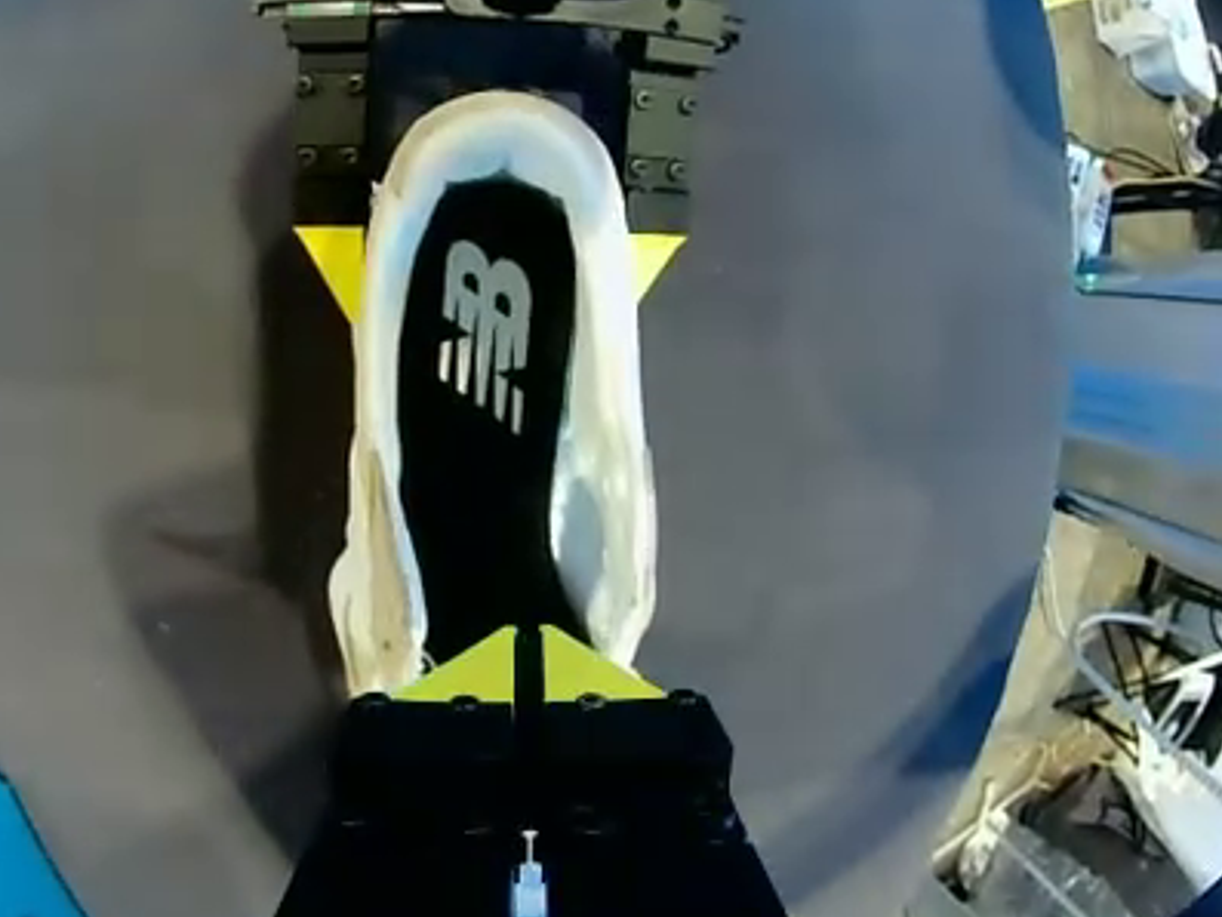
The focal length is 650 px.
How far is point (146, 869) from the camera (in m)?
0.253
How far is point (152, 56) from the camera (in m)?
0.211
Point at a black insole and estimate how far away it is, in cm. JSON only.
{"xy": [487, 321], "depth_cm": 20.5}
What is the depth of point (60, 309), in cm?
21.8
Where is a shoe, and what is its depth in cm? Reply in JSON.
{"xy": [500, 475], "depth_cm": 20.9}
